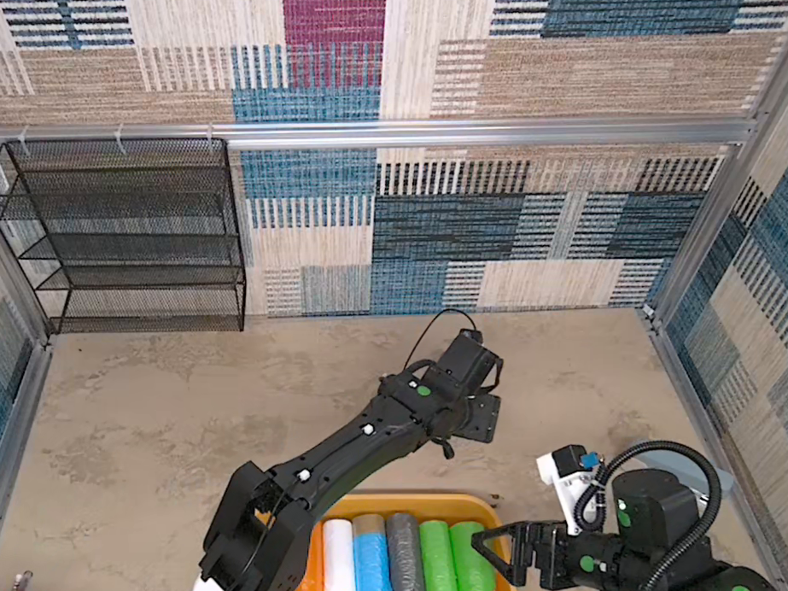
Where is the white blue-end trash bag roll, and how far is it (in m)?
(339, 546), 0.862 m
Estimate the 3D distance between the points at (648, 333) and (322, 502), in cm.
87.8
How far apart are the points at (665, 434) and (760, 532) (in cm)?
19.8
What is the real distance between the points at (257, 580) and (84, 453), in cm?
55.1
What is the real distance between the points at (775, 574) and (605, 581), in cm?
52.3
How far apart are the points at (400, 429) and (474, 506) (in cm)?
26.8
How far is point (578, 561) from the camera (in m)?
0.653
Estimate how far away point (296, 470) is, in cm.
64.0
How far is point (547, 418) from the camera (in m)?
1.093
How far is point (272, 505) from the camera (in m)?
0.590
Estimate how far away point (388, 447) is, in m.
0.687
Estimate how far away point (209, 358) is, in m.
1.180
